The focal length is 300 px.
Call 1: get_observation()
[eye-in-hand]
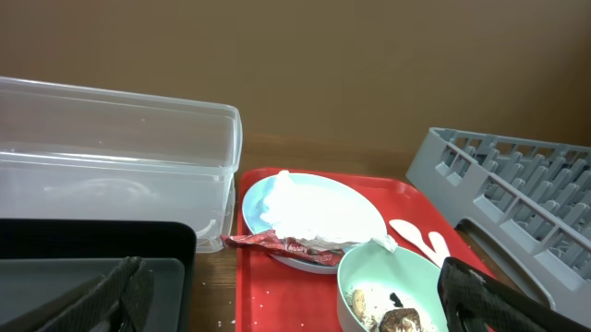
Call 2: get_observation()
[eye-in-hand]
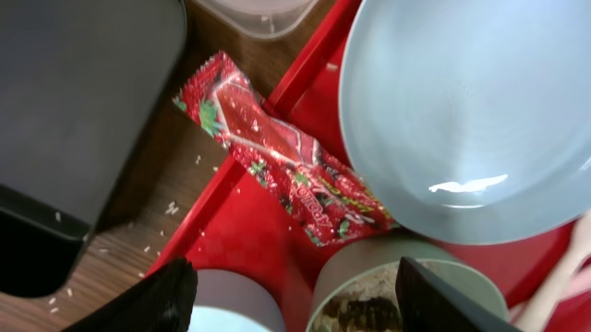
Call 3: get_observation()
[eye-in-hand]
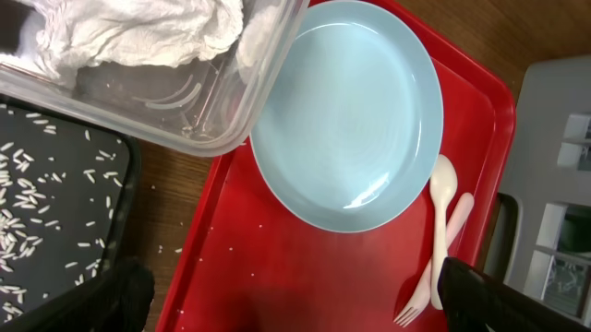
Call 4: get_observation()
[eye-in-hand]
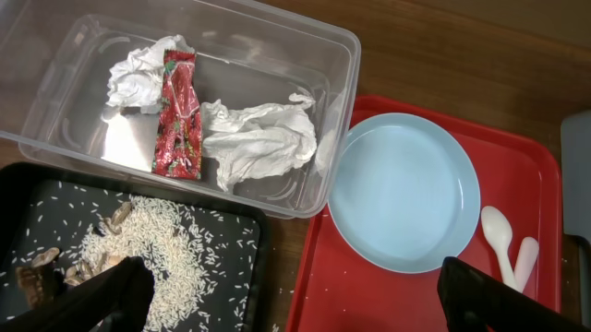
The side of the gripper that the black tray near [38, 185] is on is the left.
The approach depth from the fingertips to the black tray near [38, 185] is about 21 centimeters.
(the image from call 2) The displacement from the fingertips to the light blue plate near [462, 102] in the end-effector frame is 10 centimeters right, 3 centimeters up and 10 centimeters forward.
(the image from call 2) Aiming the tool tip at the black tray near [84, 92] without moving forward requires 12 centimeters left and 4 centimeters up.
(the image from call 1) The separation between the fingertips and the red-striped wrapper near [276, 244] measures 20 centimeters.
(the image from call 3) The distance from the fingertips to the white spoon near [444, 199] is 26 centimeters.
